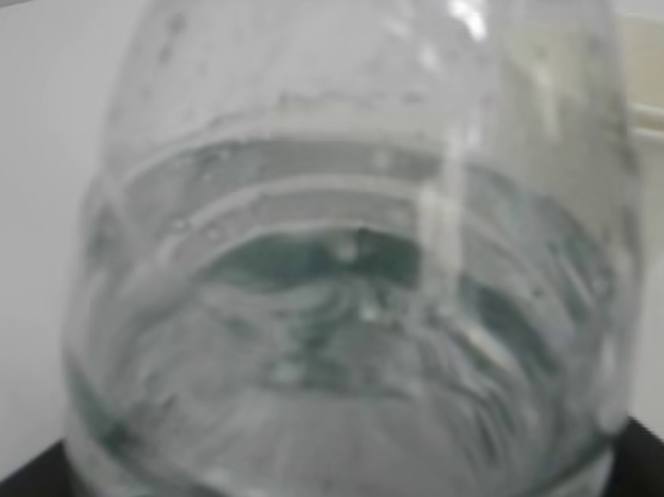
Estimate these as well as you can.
(1) From where the camera stands, is point x=660, y=468 or point x=44, y=13 closer?
Solution: point x=660, y=468
(2) If you measured straight from point x=70, y=396 to point x=649, y=443 with a ruler, what would you get?
Solution: 15.3 centimetres
(3) How far into the scene is point x=18, y=266, counting from the camera?
Solution: 22.9 centimetres
(4) Q: distance between point x=87, y=221 and point x=116, y=18?
Solution: 18.7 centimetres
(5) Does point x=87, y=221 appear deeper in the image than point x=649, y=443? True or false?
Solution: true
